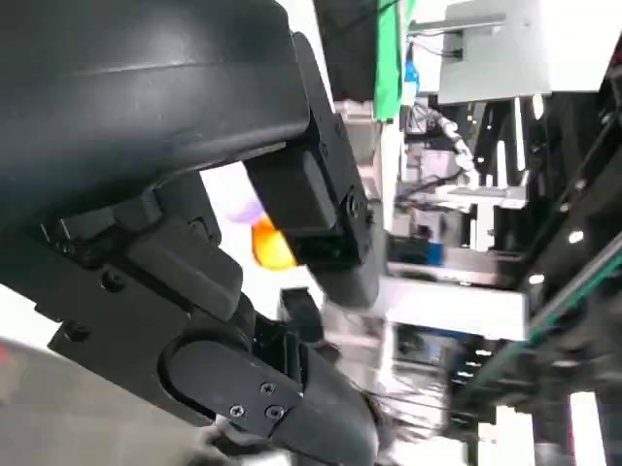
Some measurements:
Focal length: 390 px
**In this picture, how far from the camera is the spot at pixel <370, 49>? Report lengths in meters.**
0.9 m

**Distance from the spot at pixel <485, 96> to the spot at pixel <370, 49>? Report lengths in meters.**
0.6 m

**distance from camera to the spot at pixel <441, 75>? Report lengths in meters.**
1.3 m

**I'd like the distance from the camera to the spot at pixel <480, 328>. Report lengths in meters.**
3.2 m

